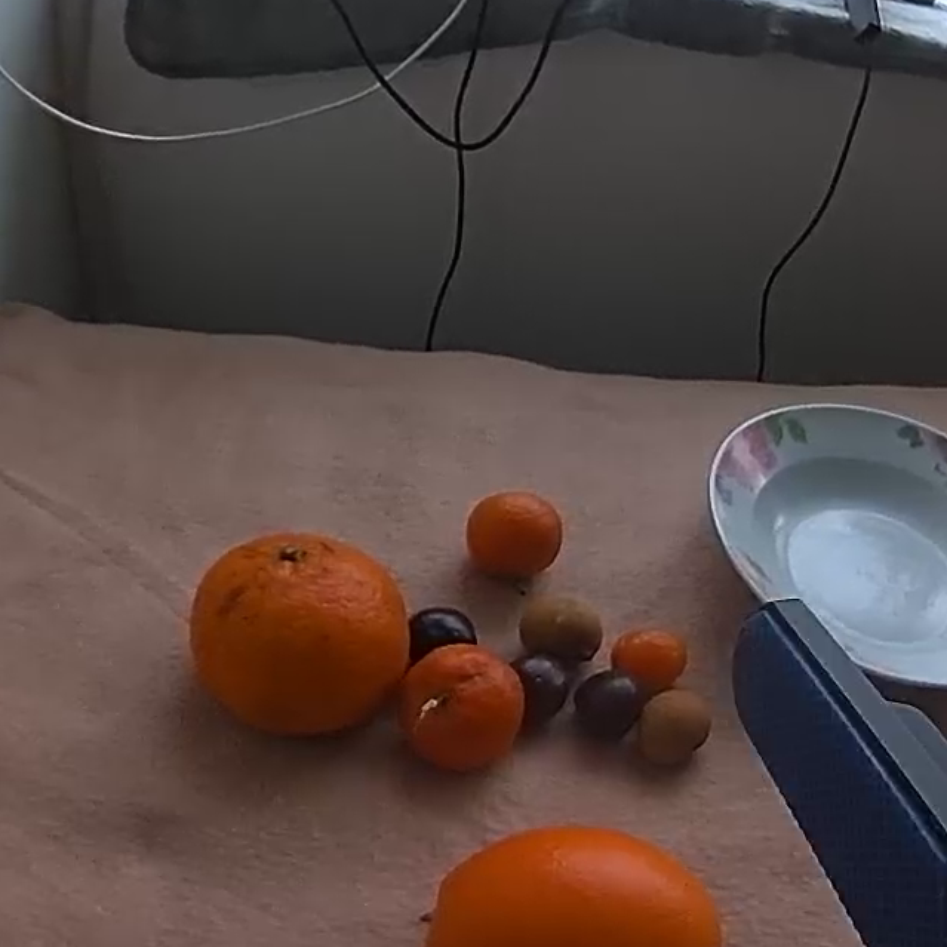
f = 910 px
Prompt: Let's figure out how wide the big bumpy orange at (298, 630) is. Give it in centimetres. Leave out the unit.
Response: 7.2

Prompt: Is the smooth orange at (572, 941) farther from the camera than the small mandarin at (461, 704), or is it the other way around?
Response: small mandarin

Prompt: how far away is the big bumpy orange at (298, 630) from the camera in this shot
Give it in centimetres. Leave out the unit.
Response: 27.0

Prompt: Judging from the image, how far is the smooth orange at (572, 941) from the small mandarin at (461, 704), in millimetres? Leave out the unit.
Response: 99

